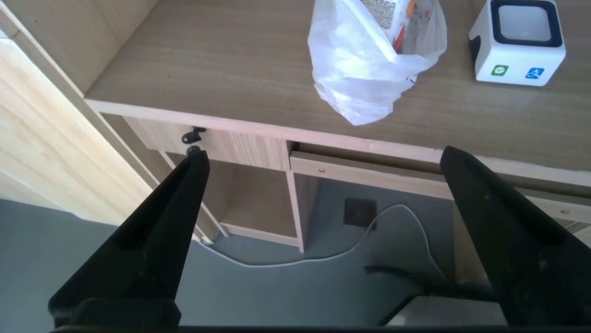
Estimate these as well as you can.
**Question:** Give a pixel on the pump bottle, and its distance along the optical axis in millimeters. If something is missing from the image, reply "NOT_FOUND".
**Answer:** NOT_FOUND

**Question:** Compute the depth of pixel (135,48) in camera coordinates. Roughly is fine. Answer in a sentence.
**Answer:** Relative to the camera, pixel (135,48) sits at a depth of 503 mm.

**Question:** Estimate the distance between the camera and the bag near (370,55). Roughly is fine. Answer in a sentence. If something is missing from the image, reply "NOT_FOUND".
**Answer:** The z-distance from the camera to the bag near (370,55) is 317 mm.

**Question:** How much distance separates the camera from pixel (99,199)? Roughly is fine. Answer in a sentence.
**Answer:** Pixel (99,199) sits 851 mm from the camera.

